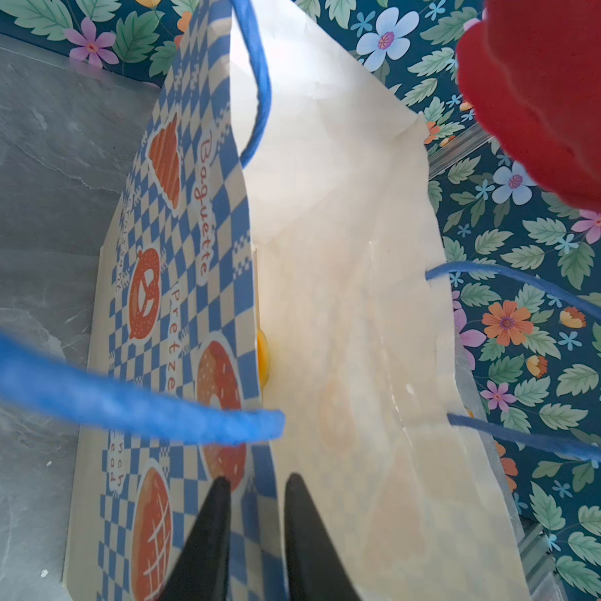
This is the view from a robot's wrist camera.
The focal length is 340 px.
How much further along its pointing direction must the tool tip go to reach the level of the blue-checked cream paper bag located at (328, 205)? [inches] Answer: 8.7 inches
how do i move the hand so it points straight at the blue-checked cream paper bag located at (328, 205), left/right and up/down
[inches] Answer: right: 2.3 inches / up: 1.1 inches
